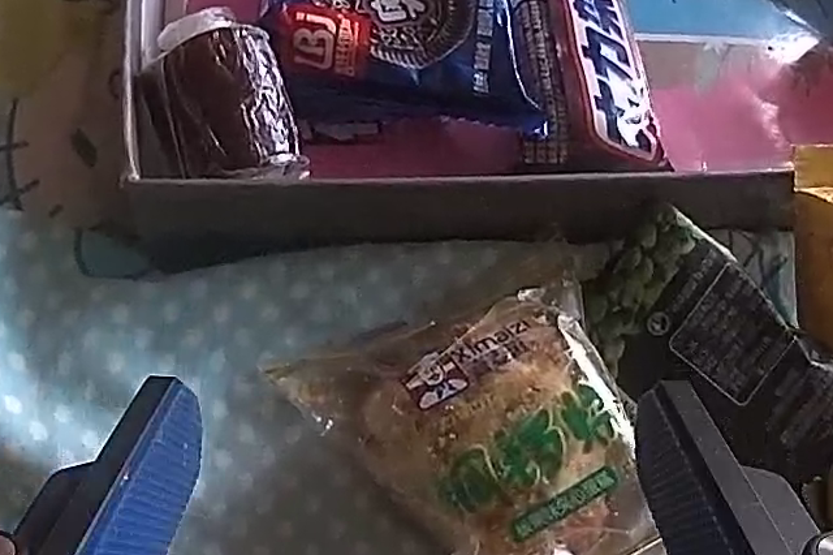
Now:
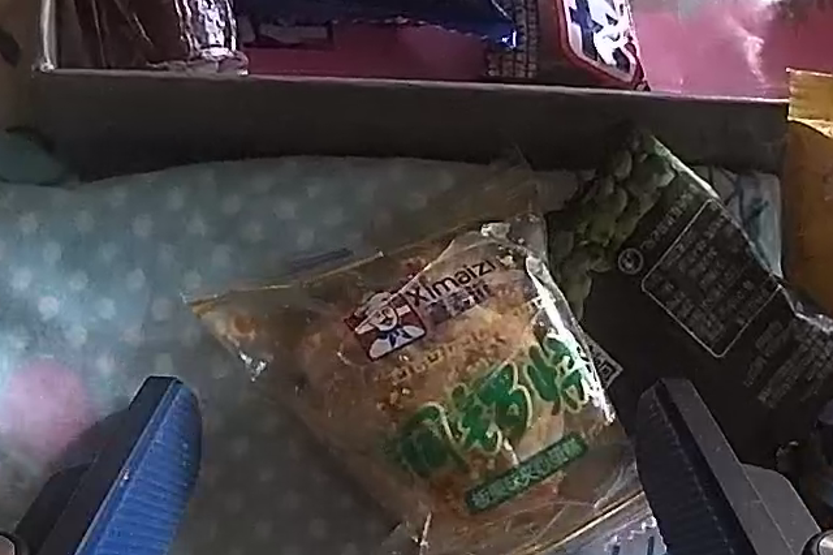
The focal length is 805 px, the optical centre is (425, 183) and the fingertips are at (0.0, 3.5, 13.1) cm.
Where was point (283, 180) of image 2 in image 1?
[345, 268]
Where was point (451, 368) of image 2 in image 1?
[493, 414]
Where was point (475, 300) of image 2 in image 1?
[513, 355]
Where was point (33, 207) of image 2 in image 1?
[122, 299]
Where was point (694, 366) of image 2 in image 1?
[713, 404]
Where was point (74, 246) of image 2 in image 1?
[162, 333]
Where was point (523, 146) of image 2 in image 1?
[558, 223]
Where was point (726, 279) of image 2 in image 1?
[746, 335]
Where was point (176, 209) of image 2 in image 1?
[250, 297]
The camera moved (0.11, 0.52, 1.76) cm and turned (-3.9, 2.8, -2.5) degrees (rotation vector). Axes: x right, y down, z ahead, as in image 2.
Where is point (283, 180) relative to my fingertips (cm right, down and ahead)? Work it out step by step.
Same point in image 1: (345, 268)
Lens distortion: small
Without the rotation = (345, 268) rotated by (3.9, -2.8, 2.5) degrees = (303, 209)
Parallax in y = 209 - 180 = 29 px
Pixels from centre = 209 - 183 = 26 px
Depth = (focal length · move down - pixels from centre · move ahead) / parallax = (805 · 0.52 - 26 · 1.76) / 29 = (418.6 - 45.76) / 29 = 372.84 / 29 = 12.9 cm
Right of the camera = (x - centre x) · depth / focal length = (283 - 425) · 12.9 / 805 = -2.3 cm
Down from the camera = (y - centre y) · depth / focal length = (180 - 183) · 12.9 / 805 = 0.0 cm
Offset = (right, down, depth) - fingertips = (-2.3, 0.0, 12.9) - (0.0, 3.5, 13.1) = (-2.3, -3.5, -0.2) cm
Would the fingertips close on that exact spot? no
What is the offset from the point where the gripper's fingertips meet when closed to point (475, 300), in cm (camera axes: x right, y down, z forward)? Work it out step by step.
Same point in image 1: (513, 355)
Lens distortion: too large to triangulate
Estimated depth ≈ 11.9 cm
Right of the camera = (x - centre x) · depth / focal length = (475 - 425) · 11.9 / 805 = 0.7 cm
Down from the camera = (y - centre y) · depth / focal length = (300 - 183) · 11.9 / 805 = 1.7 cm
Offset = (right, down, depth) - fingertips = (0.7, 1.7, 11.9) - (0.0, 3.5, 13.1) = (0.7, -1.8, -1.2) cm
Would the fingertips close on that exact spot? no
